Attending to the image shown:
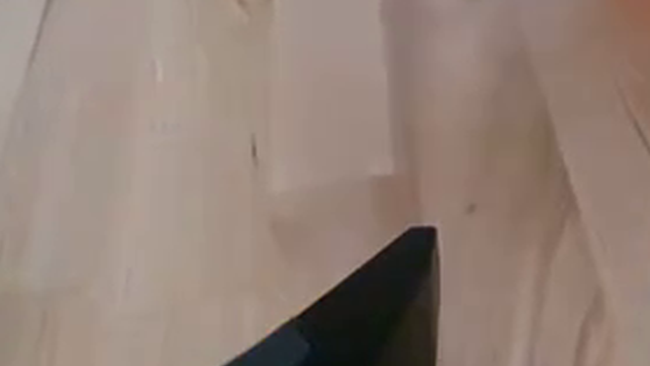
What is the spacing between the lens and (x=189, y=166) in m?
0.26

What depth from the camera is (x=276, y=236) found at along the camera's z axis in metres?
0.24

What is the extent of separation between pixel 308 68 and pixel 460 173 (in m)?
0.07

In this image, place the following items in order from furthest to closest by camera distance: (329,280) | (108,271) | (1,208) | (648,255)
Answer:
1. (1,208)
2. (108,271)
3. (329,280)
4. (648,255)

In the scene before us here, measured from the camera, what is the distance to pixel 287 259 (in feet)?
0.76

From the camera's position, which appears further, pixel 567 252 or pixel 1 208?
pixel 1 208

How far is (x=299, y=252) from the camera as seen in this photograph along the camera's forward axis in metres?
0.23

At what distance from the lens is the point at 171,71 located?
29.1 cm

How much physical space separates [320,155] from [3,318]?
10.2cm

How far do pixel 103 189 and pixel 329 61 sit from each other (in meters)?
0.09

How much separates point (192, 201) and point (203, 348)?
5.1 cm

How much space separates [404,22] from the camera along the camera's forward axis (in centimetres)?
27.9

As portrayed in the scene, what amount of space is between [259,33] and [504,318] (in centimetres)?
14.8

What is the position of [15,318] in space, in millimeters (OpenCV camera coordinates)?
(-87, 39, 244)

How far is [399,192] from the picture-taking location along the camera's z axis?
0.24m

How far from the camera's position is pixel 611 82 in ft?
0.79

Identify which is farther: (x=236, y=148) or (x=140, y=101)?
(x=140, y=101)

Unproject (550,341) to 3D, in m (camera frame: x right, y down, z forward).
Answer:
(0.060, 0.042, 0.196)

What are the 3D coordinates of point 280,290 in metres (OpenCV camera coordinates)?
(-0.011, 0.031, 0.227)

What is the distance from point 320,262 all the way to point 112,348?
0.06 metres

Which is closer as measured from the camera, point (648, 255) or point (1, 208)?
point (648, 255)

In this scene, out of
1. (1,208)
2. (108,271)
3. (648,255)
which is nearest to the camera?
(648,255)

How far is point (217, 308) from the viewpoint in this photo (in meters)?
0.23
